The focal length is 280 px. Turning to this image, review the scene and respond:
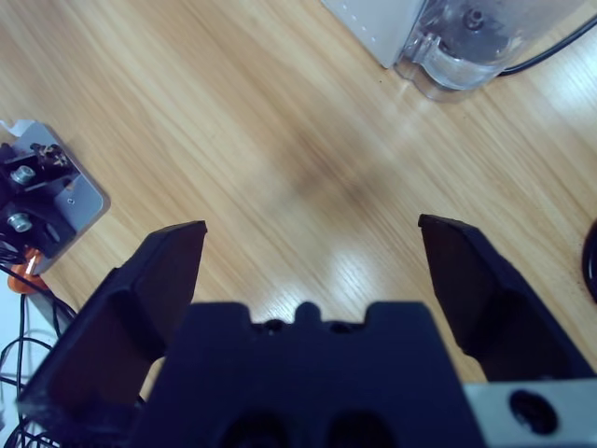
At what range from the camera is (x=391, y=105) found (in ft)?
0.815

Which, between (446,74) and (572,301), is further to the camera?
(572,301)

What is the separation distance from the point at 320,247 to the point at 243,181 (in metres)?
0.094

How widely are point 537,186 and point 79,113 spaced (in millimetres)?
432

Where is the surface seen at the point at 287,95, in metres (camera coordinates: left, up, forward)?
(0.017, 0.129, 0.252)

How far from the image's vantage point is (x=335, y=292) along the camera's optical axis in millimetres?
258

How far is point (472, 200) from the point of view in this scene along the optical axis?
249 mm

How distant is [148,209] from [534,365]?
0.951 feet

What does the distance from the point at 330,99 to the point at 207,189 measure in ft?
0.460

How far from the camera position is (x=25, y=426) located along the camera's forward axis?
270 mm

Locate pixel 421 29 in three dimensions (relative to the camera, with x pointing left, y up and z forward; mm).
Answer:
(-80, 145, 191)

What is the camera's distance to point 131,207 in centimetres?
26.4

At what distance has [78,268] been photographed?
269 mm

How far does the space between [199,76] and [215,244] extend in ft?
0.513

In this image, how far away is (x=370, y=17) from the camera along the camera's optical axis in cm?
21.0

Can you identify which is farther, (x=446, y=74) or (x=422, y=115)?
(x=422, y=115)

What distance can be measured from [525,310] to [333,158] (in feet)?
0.679

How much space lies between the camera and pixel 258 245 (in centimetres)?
25.9

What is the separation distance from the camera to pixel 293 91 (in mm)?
252

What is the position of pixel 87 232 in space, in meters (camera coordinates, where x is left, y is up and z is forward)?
(0.212, 0.004, 0.267)
